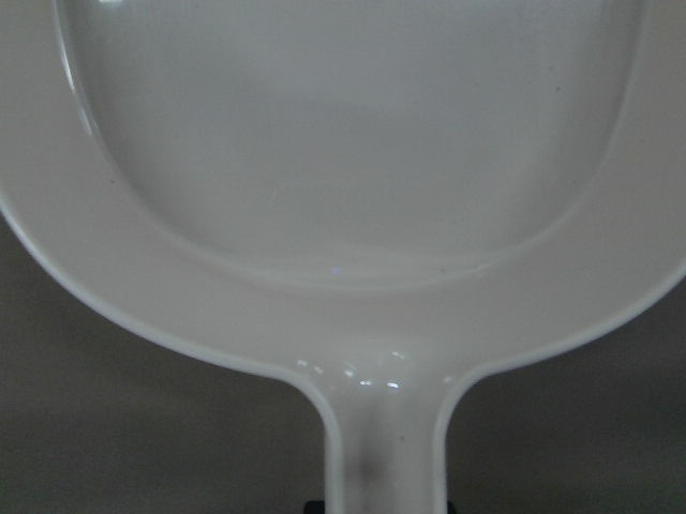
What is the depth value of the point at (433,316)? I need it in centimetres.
17
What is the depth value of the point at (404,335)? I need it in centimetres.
16
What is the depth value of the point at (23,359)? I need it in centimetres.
19
